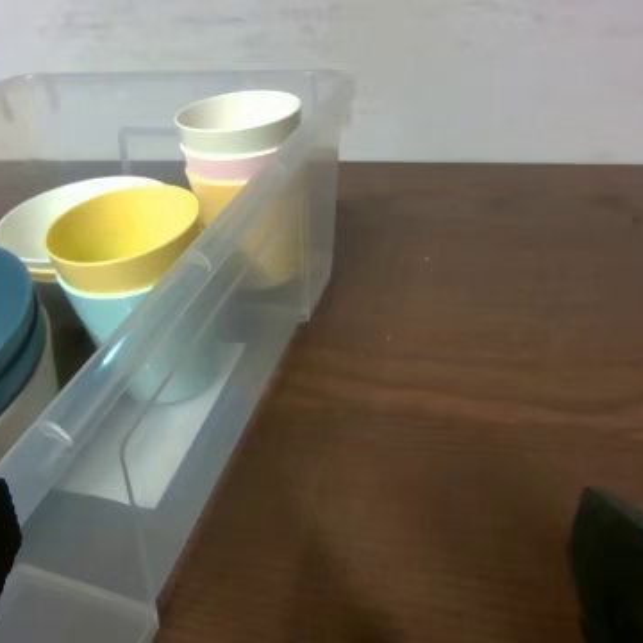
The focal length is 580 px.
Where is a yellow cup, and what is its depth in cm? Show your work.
Position in the image: (120, 238)
Endpoints: (51, 258), (199, 225)
Size in the image = √((199 − 51)² + (258 − 225)²) = 152 px
True size ≈ 7.1 cm
Distance = focal length × true size ÷ size in the image = 580 × 7.1 ÷ 152 = 27.1 cm
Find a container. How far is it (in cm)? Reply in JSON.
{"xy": [113, 465], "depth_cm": 16.8}
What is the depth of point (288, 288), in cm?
33.6
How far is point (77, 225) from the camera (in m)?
0.29
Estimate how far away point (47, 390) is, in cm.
26.0
